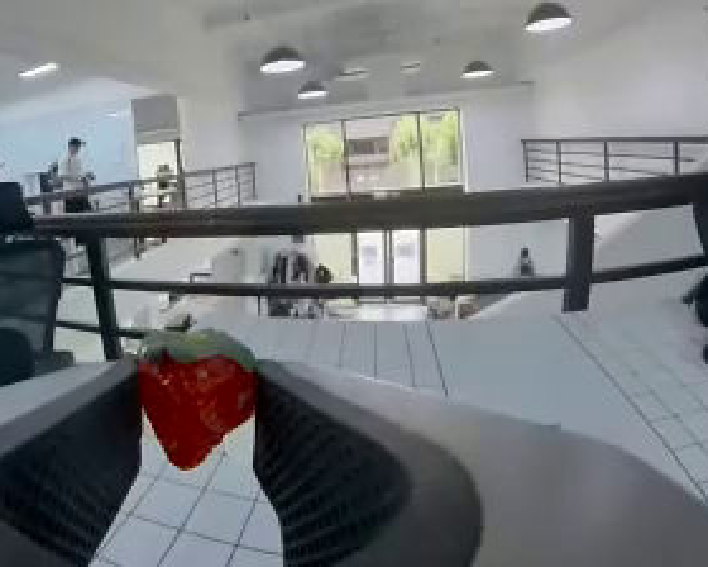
Can you tell if pixel x=147, y=320 is closer to the camera than pixel x=238, y=49? Return a boolean. true
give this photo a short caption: strawberry in a gripper above a bright hall
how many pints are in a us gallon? 8 pints
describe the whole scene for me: a gripper with dark textured fingers is holding a red strawberry in the foreground. behind it is a bright, white-walled indoor space with dark railings, tiled surfaces and hanging dome lamps. tall windows at the back show some greenery, and a person is standing off to the left.
I'm trying to figure out if the small red strawberry seen at x=193, y=401 or pixel x=466, y=74 is closer to the camera. Which? the small red strawberry seen at x=193, y=401
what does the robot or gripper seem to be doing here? it's holding a strawberry between its two dark fingers.
